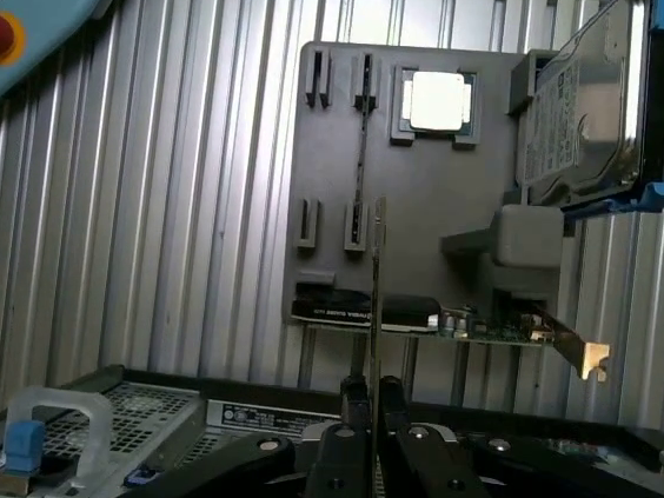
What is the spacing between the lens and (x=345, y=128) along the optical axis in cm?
35.3

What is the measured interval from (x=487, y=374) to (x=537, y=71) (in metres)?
0.222

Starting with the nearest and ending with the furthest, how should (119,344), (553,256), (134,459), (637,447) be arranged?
(553,256) → (134,459) → (637,447) → (119,344)

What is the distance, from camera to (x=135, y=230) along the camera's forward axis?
1.180 ft

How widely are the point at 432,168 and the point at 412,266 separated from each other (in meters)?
0.075

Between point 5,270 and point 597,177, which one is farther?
point 5,270

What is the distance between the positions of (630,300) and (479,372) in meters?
0.128

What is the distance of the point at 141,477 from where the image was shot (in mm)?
217

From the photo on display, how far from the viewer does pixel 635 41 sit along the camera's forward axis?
0.206m

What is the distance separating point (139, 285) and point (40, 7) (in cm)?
20.8

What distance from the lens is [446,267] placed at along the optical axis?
346mm

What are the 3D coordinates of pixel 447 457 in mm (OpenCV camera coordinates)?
(24, 43, 95)

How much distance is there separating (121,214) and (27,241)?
0.079 m

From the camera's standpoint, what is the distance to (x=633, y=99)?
8.02 inches

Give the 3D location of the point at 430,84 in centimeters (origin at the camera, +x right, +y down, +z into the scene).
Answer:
(7.2, -12.0, 33.9)

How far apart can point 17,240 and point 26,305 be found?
52 mm

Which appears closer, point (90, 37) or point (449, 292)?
point (449, 292)

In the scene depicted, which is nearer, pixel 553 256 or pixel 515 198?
pixel 553 256

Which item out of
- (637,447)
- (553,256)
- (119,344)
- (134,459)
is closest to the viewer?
(553,256)

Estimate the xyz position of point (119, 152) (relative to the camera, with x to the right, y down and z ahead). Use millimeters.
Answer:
(-166, -76, 363)

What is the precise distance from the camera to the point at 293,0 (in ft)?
1.200

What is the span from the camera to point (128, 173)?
36.2cm

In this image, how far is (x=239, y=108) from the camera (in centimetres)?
36.2
